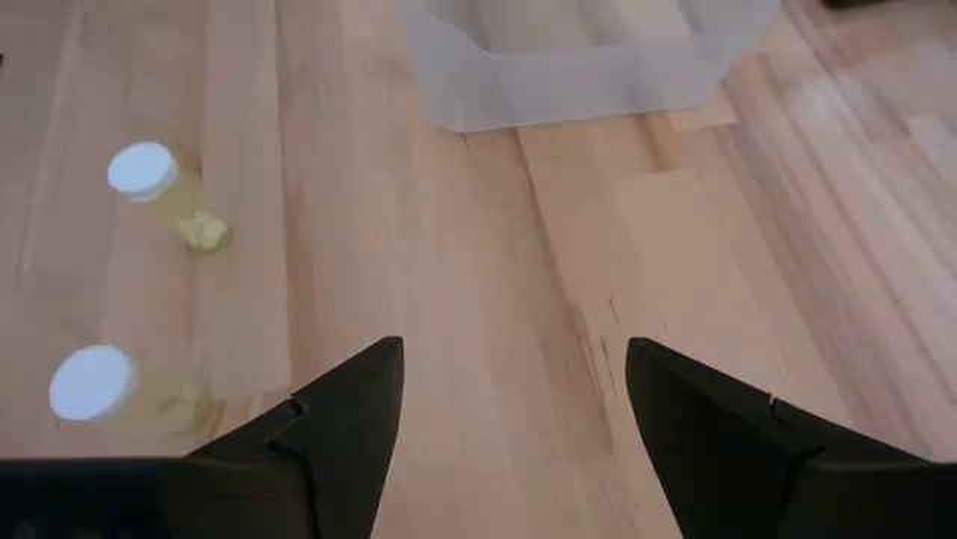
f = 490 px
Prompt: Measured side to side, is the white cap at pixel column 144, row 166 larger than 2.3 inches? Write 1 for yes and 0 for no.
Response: 0

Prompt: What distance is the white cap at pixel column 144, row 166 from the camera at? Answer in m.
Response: That's 0.208 meters.

